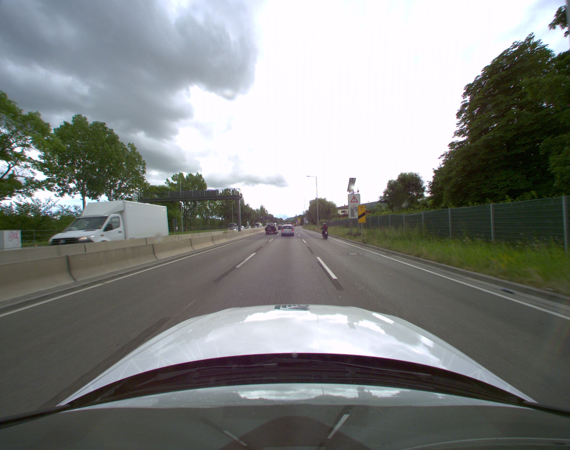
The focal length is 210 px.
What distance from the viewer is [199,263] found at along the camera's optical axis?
8684 millimetres

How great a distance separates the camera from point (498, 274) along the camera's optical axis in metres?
5.44

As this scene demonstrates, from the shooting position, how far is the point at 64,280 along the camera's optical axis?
555 centimetres

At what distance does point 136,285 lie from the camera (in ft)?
18.7

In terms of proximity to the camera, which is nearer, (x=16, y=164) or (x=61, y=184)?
(x=16, y=164)

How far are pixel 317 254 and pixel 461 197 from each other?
1658 centimetres

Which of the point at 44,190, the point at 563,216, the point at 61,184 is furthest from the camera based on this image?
the point at 61,184

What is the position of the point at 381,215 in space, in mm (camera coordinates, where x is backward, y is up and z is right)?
(-23393, 926, 10181)

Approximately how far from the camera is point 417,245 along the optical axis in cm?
955

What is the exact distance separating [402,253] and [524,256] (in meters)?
4.05

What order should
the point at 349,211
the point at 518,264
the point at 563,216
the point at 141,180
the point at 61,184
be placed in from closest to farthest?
the point at 518,264, the point at 563,216, the point at 349,211, the point at 61,184, the point at 141,180

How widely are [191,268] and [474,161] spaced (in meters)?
18.5

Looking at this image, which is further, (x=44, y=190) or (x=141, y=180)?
(x=141, y=180)

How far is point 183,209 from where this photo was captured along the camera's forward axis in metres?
61.8

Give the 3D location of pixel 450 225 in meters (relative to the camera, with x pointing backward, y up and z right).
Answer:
(-12.08, -0.08, 9.15)

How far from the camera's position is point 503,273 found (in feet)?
18.1

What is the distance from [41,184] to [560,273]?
39783 mm

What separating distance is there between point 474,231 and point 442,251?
11.4 ft

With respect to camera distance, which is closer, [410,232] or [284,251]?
[284,251]

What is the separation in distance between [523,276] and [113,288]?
10041 millimetres

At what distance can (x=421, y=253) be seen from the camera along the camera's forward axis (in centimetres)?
887

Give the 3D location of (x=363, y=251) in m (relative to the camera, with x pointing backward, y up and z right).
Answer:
(-11.91, -1.53, 4.18)

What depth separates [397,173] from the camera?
32.6 meters
